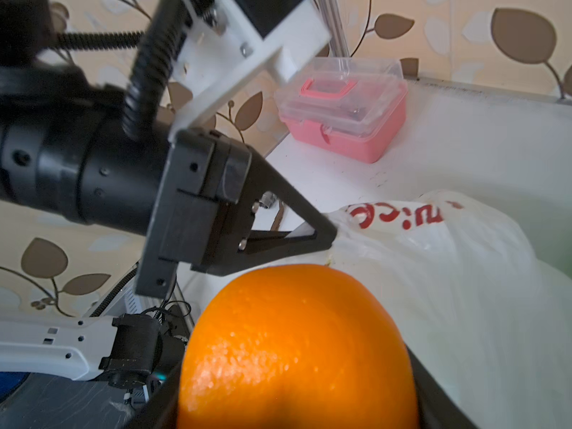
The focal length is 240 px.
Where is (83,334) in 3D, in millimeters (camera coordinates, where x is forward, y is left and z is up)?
(311, 251, -139)

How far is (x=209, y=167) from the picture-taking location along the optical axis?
0.354ft

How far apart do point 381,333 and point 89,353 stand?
1.256ft

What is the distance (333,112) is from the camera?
17.84 inches

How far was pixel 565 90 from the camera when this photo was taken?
37.3cm

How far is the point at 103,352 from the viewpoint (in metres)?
0.319

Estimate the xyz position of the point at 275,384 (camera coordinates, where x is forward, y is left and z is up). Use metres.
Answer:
(0.059, 0.002, -0.038)

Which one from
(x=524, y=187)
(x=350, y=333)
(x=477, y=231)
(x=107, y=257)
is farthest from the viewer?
(x=107, y=257)

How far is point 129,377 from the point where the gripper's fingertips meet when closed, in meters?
0.368

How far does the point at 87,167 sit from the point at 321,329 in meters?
0.117

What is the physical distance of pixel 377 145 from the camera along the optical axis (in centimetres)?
46.5

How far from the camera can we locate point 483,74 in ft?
1.445

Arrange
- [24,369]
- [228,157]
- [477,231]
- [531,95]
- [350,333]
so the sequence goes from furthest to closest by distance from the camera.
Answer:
1. [531,95]
2. [24,369]
3. [477,231]
4. [228,157]
5. [350,333]

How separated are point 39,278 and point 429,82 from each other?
0.965 meters

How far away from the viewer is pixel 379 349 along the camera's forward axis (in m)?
0.061

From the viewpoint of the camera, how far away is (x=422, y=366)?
68mm

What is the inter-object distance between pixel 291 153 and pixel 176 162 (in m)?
0.524

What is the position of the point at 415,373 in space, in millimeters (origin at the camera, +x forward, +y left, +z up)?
(67, -37, -42)

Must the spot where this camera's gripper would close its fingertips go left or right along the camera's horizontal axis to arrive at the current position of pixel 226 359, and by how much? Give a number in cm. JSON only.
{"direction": "left", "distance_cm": 2.0}

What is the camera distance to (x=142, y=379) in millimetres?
360

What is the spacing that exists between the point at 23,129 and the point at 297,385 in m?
0.142

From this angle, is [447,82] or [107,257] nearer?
[447,82]

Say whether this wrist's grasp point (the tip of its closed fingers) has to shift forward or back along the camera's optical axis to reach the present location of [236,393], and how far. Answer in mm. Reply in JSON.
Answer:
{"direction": "back", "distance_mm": 36}

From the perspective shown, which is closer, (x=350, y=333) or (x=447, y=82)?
(x=350, y=333)

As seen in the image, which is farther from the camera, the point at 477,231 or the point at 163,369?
the point at 163,369

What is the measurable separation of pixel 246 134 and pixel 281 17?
0.579m

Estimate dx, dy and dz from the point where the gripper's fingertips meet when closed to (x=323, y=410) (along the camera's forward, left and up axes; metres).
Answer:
(-0.040, -0.004, 0.006)
